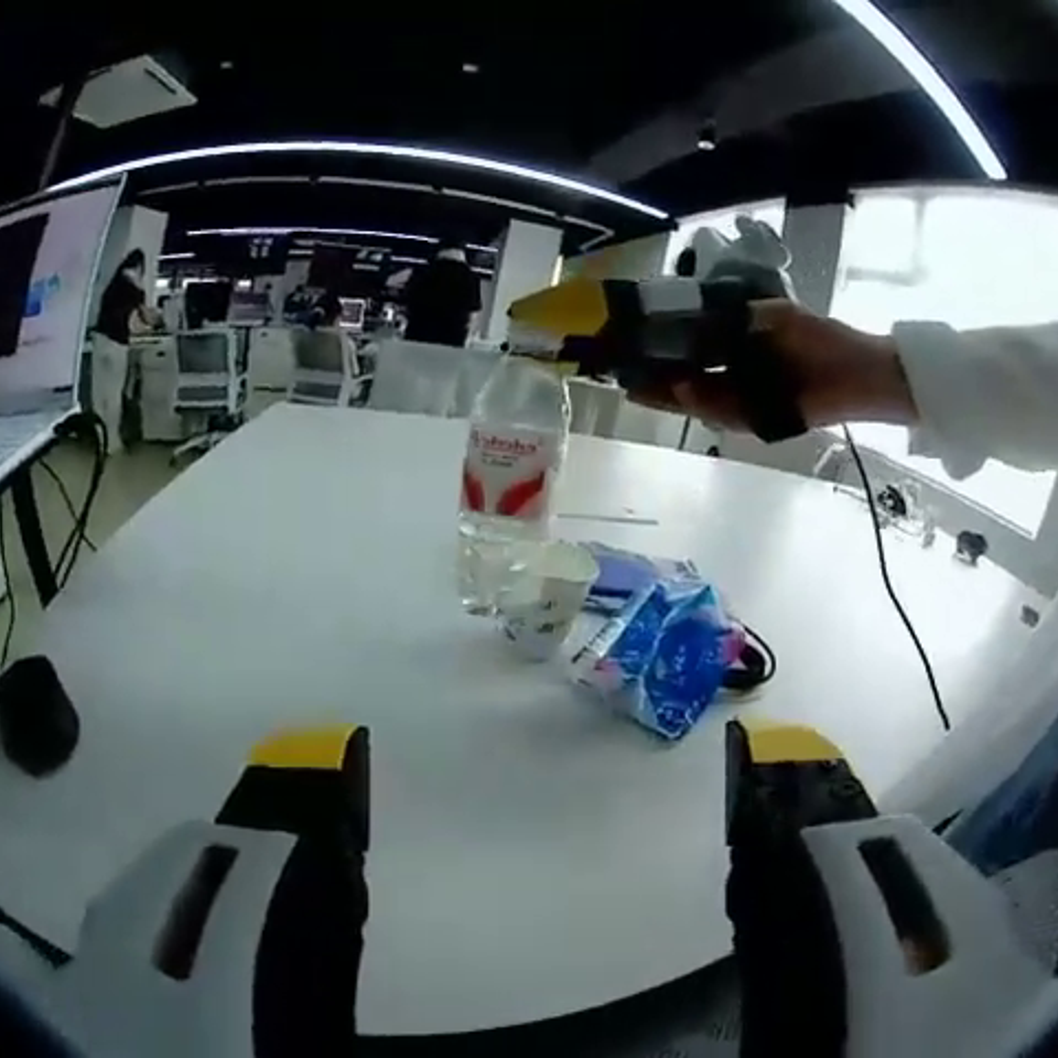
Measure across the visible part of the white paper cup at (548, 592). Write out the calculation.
Real size ≈ 9.4 cm
Endpoints: (513, 646), (579, 547)
Apparent size = √((579 − 513)² + (646 − 547)²) = 119 px
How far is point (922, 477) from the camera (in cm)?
188.9
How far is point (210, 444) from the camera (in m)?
2.462
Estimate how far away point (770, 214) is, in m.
2.892
